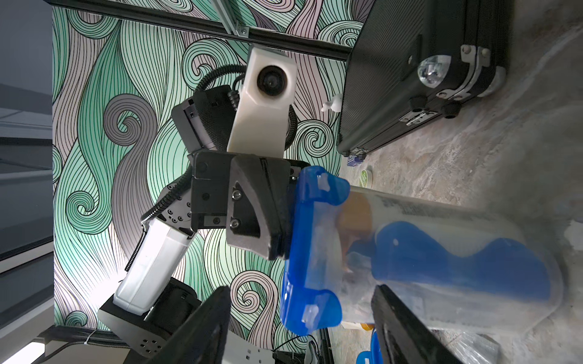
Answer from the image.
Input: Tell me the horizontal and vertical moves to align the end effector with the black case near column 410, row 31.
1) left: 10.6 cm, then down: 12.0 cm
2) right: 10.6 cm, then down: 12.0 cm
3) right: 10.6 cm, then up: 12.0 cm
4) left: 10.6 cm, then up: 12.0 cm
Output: 3)
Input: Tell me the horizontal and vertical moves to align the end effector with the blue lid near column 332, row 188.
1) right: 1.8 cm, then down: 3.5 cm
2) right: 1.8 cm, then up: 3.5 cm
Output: 2)
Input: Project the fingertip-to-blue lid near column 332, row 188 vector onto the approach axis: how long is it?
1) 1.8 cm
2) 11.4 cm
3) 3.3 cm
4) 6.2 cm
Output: 3)
